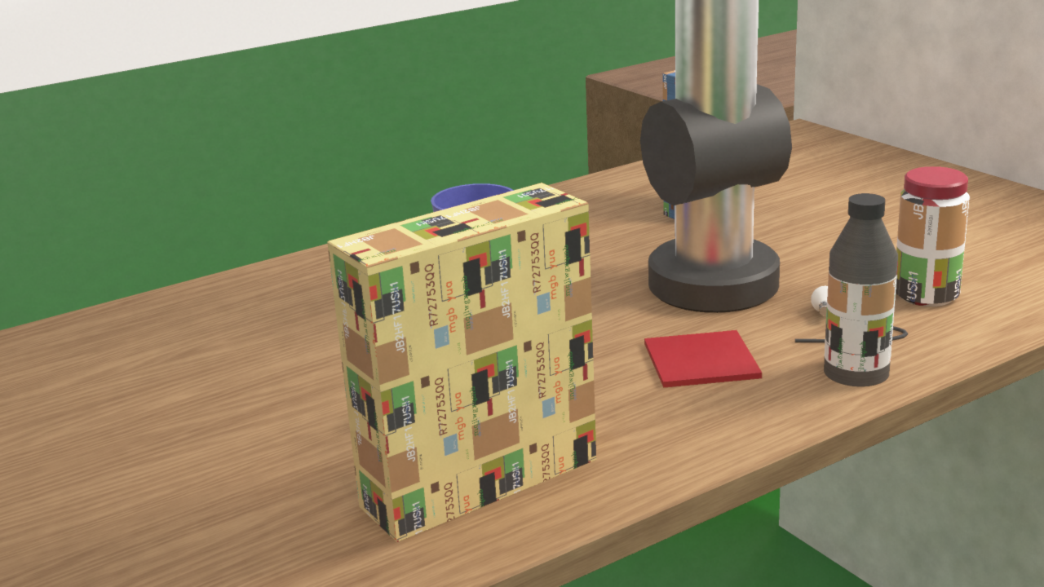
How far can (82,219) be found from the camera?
372.6 cm

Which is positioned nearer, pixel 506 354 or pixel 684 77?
pixel 506 354

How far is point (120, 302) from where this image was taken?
4.491ft

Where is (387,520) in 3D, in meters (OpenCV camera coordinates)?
(-0.099, 0.167, 0.943)

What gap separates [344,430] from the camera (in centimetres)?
109.3

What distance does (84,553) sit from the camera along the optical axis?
94.7 cm

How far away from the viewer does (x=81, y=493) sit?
1.023 meters

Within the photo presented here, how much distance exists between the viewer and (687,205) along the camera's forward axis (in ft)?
4.146

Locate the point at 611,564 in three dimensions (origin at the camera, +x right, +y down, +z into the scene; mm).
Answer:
(144, 439, 2078)

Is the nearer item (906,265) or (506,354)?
(506,354)

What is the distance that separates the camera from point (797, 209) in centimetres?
152.0

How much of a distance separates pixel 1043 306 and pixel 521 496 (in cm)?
58.6

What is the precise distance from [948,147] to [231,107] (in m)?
3.573

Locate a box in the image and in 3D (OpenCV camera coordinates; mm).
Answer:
(466, 355), at (-40, 44, 920)

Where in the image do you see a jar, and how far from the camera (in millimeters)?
(931, 236), 1223 millimeters

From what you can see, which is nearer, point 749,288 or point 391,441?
point 391,441

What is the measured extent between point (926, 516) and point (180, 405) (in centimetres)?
115.4

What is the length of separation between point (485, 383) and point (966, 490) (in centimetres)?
107.0

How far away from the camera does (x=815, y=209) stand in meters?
1.519
